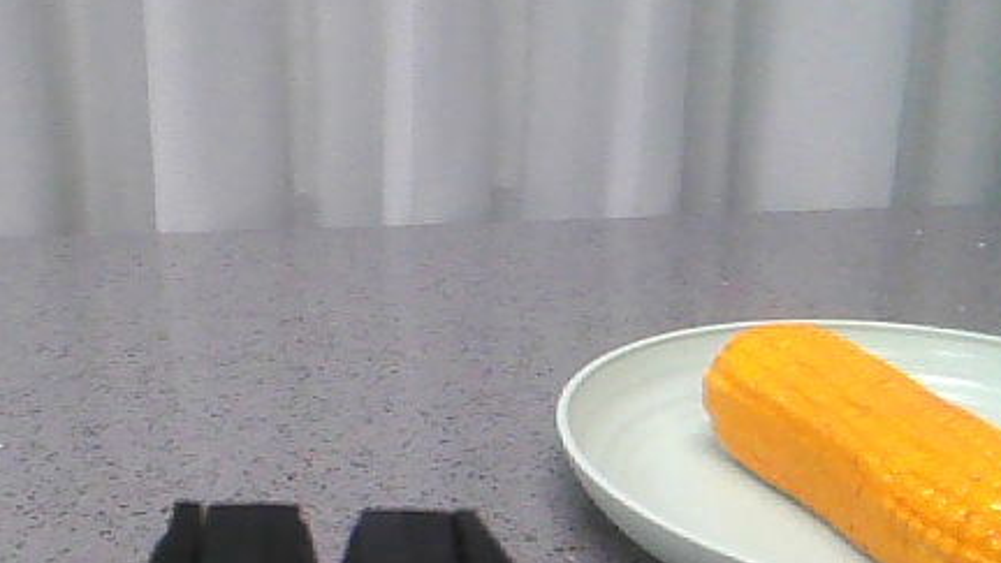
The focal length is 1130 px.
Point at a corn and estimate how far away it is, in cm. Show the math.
Pixel: (911, 476)
Endpoints: (857, 544), (943, 398)
Size in pixels = sqrt((943 - 857)**2 + (544 - 398)**2) = 169 px
Real size ~ 4.6 cm
Distance = focal length * real size / size in pixels = 1130 * 4.6 / 169 = 30.8 cm
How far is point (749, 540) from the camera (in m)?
0.32
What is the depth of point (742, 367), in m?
0.35
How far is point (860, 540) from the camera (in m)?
0.31
